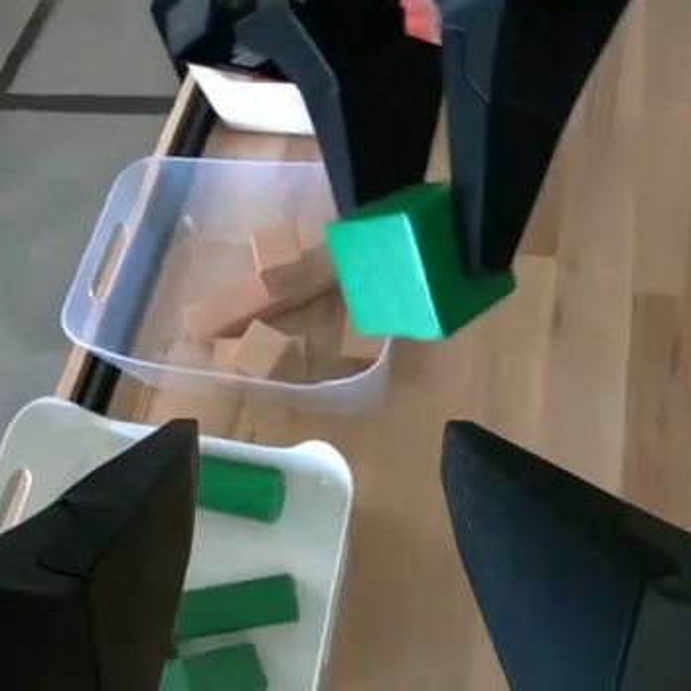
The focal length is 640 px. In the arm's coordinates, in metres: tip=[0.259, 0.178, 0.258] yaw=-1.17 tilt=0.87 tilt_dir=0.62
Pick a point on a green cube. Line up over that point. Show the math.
Green cube: pixel (411, 293)
Spot straight below the gripper: (423, 608)
Error right in the image ≈ 0.016 m
Error up in the image ≈ 0.043 m
Image right, in the arm's axes = (cos(yaw), sin(yaw)) = (cos(-1.17), sin(-1.17)) = (0.390, -0.921)
Image up, in the arm's axes = (-sin(yaw), cos(yaw)) = (0.921, 0.390)
Move = error right * image right + error up * image up = 0.016 * (0.390, -0.921) + 0.043 * (0.921, 0.390) = (0.046, 0.002) m
Target = tip + move = (0.259, 0.178) + (0.046, 0.002) = (0.305, 0.180) m
Distance to move = sqrt(0.046^2 + 0.002^2) = 0.046 m
Lined up before moving (within 0.02 m)? 0.046 >= 0.02, so no
